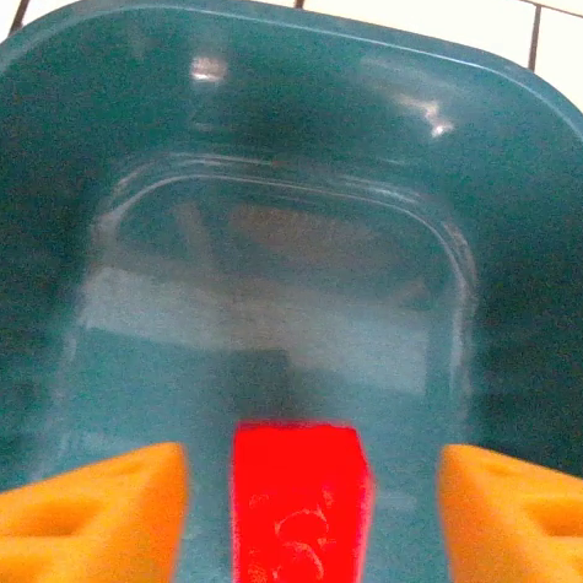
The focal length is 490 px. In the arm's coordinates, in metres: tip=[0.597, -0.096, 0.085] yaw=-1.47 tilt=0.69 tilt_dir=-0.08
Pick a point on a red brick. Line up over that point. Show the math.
Red brick: at (300, 496)
Spot straight below the gripper: (279, 439)
Gap right in the image ≈ 0.002 m
Gap up in the image ≈ -0.010 m
Image right, in the arm's axes = (cos(yaw), sin(yaw)) = (cos(-1.47), sin(-1.47)) = (0.101, -0.995)
Image up, in the arm's axes = (-sin(yaw), cos(yaw)) = (0.995, 0.101)
Move = gap right × image right + gap up × image up = 0.002 × (0.101, -0.995) + (-0.010) × (0.995, 0.101) = (-0.010, -0.003) m
Goal = tip + move = (0.597, -0.096) + (-0.010, -0.003) = (0.587, -0.099) m
Distance to move = √((-0.010)² + (-0.003)²) = 0.010 m
Lined up already (within 0.02 m)? 0.010 < 0.02, so yes
